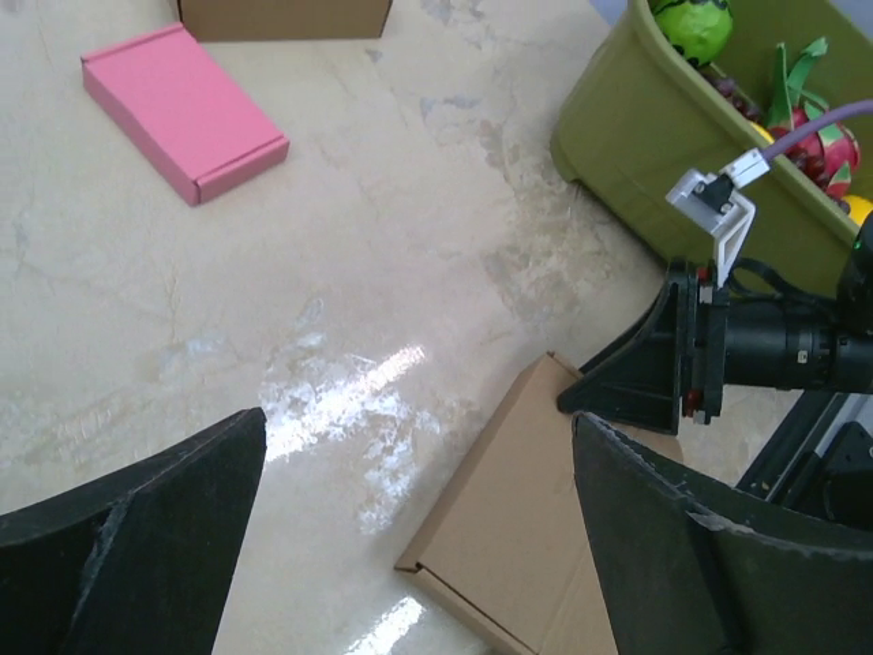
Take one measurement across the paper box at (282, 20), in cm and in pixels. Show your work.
Actual size: about 17.7 cm
Edge pixels: (182, 20), (385, 20)
Apparent size = 385 - 182 = 203 px
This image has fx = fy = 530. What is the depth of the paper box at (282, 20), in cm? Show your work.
Depth = focal length * actual size / apparent size = 530 * 17.7 / 203 = 46.2 cm
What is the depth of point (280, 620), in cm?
31.4
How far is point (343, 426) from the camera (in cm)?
36.9
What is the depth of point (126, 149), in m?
0.385
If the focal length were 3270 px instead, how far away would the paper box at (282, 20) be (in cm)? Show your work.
Depth = focal length * actual size / apparent size = 3270 * 17.7 / 203 = 285.1 cm
